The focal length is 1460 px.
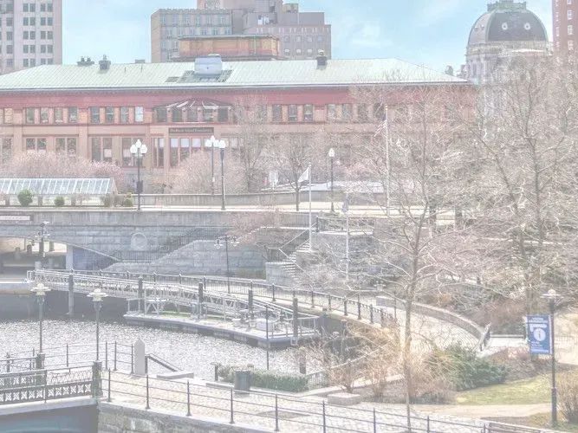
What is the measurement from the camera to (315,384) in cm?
4419

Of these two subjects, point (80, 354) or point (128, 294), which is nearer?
point (80, 354)

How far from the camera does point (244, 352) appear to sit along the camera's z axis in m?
58.7

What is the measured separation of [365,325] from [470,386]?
34.7 feet

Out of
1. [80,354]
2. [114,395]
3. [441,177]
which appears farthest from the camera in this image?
[441,177]

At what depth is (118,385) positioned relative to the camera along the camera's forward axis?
4180 cm

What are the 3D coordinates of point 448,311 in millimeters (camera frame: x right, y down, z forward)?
(6467, 3866, 60414)

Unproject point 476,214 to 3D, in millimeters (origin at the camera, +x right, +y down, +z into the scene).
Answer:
(8153, -94, 64978)

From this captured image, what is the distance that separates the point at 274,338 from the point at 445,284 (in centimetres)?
728

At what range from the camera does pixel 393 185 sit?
225 ft

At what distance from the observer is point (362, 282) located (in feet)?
219

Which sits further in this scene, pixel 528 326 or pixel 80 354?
pixel 80 354

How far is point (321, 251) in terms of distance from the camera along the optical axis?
71.8m

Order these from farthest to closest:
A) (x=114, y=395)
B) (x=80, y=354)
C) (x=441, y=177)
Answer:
(x=441, y=177)
(x=80, y=354)
(x=114, y=395)

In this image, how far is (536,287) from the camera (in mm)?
52638

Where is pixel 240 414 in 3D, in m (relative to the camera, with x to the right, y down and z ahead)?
(-1.25, 5.11, 37.81)

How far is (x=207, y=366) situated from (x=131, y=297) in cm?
1629

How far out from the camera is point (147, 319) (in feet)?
221

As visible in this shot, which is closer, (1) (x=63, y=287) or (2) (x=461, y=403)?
(2) (x=461, y=403)

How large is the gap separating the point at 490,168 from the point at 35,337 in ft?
69.4

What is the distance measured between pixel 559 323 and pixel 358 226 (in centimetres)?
1857

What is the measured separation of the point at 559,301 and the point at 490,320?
2999 millimetres

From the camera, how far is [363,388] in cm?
4220
